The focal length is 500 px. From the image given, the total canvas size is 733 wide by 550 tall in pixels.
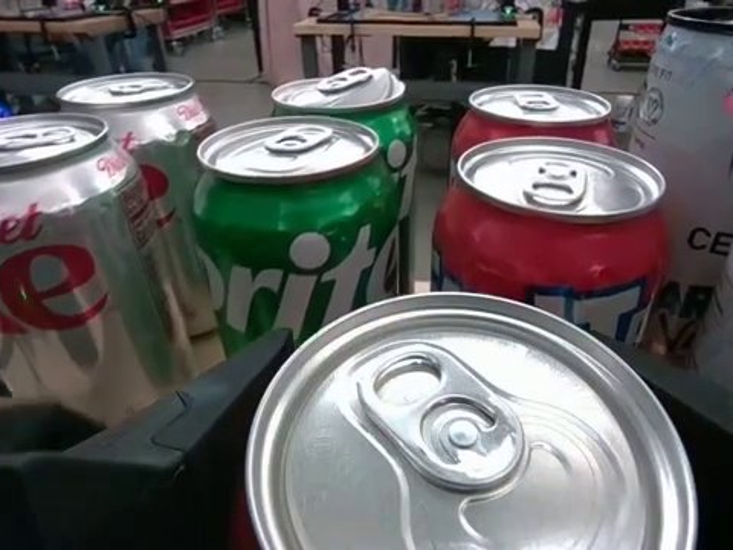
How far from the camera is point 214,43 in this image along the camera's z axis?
5321 mm

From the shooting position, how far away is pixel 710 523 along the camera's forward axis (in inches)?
2.57

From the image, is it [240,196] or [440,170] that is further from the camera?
[440,170]

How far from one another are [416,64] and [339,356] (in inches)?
116.53

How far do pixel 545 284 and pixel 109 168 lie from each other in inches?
5.45

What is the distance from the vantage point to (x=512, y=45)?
2.633m

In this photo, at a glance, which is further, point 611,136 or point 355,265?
point 611,136

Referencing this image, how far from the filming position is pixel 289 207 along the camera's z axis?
0.134 meters

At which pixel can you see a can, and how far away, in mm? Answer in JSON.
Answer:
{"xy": [472, 428], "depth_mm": 69}

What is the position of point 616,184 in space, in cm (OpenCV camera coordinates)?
(6.6, -2.4, 12.5)

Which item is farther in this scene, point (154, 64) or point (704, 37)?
point (154, 64)

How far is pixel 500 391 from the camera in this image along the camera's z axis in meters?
0.075

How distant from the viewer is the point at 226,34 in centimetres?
543.3

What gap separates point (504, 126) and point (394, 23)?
256.5cm

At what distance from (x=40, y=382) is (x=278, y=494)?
0.151m

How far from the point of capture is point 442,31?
2.399 meters

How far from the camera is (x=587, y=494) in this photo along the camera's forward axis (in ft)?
0.206

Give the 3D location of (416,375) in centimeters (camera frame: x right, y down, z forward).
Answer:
(0.8, 1.6, 7.9)
